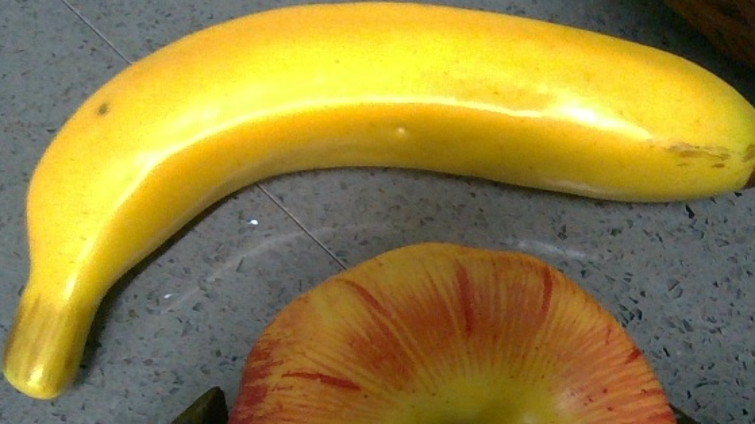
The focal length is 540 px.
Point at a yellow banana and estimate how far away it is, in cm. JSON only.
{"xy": [503, 97], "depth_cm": 12.3}
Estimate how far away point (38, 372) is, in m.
0.124
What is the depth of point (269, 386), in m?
0.071
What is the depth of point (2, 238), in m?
0.158
